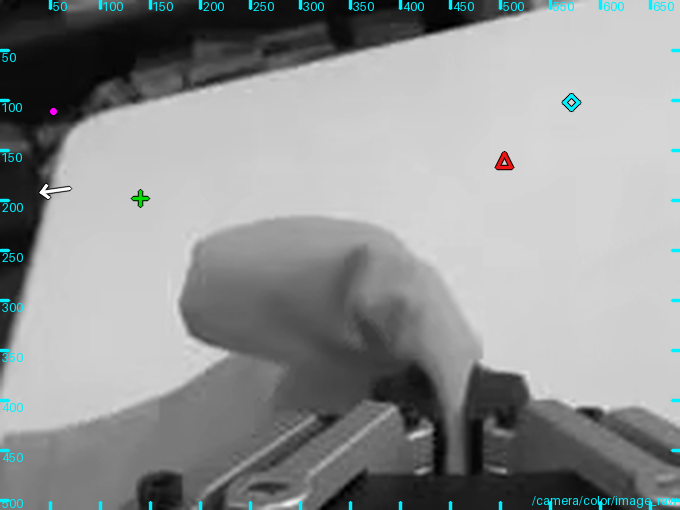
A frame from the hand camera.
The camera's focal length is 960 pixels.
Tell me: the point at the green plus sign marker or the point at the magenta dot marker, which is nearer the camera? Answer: The point at the green plus sign marker is closer.
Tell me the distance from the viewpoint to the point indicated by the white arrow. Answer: The camera is 187.1 centimetres from the point indicated by the white arrow.
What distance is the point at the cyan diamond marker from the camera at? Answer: The point at the cyan diamond marker sits about 51.8 centimetres away.
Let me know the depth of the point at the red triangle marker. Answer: 49.2 centimetres.
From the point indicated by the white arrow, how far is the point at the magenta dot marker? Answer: It comes to 19.4 centimetres.
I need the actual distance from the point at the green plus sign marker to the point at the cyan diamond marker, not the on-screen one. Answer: That's roughly 24.6 centimetres.
